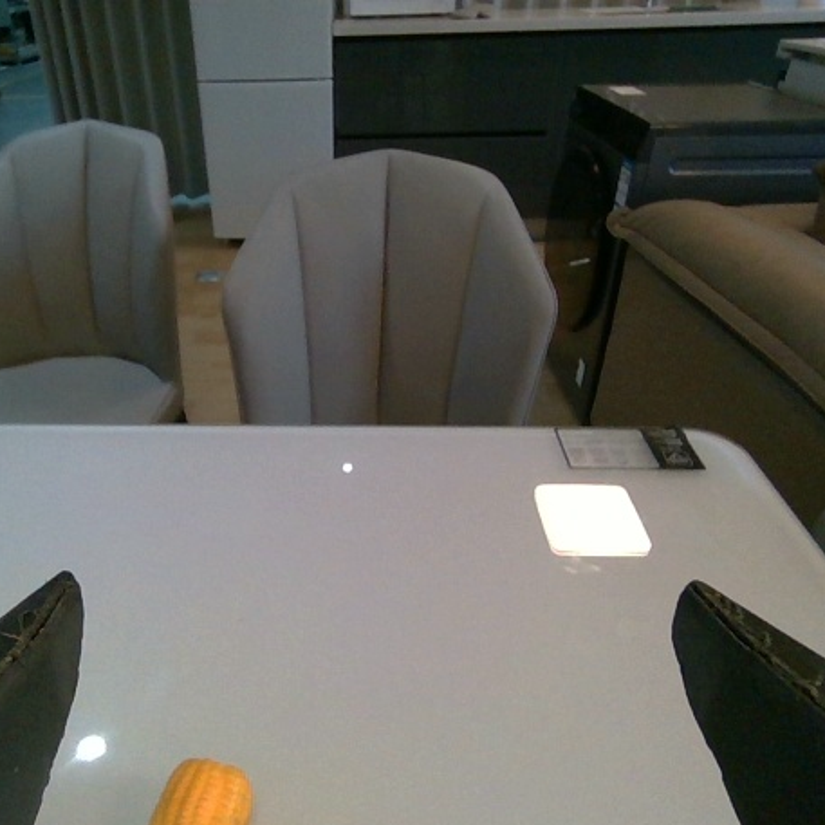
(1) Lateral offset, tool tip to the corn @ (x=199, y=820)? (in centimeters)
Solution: left: 6.9 centimeters
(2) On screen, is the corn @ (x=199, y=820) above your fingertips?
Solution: no
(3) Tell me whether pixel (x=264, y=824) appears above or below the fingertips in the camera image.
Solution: below
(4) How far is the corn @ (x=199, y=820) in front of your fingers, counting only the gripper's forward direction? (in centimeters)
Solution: 14.3 centimeters
